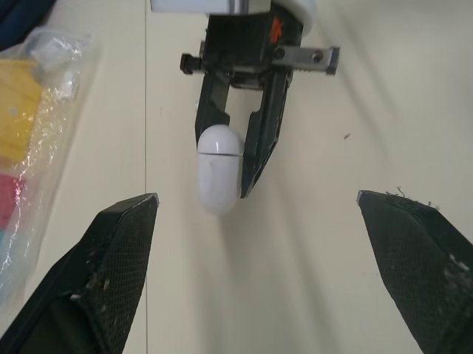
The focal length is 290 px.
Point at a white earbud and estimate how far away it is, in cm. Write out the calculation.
Position in the image: (220, 147)
Opposite edges: (220, 125), (220, 214)
Apparent size = 214 - 125 = 89 px
Actual size ≈ 5.0 cm
Depth = focal length * actual size / apparent size = 290 * 5.0 / 89 = 16.3 cm
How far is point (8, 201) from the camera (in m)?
0.369
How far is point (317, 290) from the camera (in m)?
0.234
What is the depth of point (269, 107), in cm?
16.5
